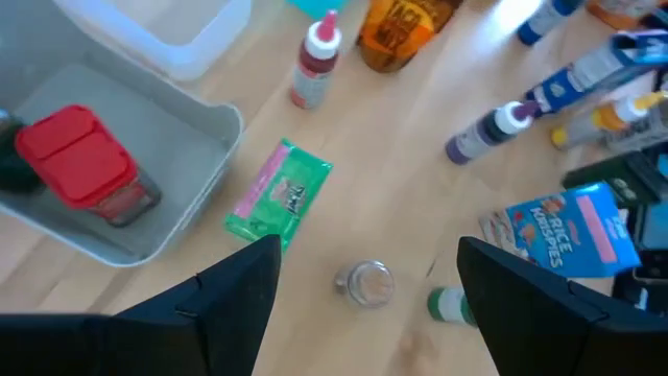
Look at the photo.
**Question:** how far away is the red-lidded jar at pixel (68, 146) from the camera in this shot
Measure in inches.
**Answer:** 8.6 inches

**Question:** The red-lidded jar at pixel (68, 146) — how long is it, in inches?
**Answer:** 3.6 inches

